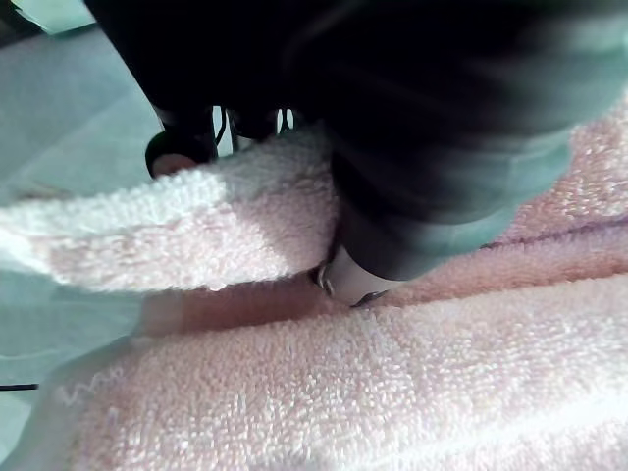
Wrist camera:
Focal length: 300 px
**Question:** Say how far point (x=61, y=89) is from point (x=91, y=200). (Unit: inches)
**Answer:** 6.1

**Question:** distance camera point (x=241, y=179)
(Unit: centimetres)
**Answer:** 9.1

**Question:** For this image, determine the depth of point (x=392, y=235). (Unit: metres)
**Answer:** 0.079

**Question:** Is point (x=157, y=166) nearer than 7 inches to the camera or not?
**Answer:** Yes.

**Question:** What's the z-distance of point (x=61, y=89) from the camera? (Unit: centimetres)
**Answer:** 18.3

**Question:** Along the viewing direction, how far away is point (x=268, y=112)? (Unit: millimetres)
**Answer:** 104

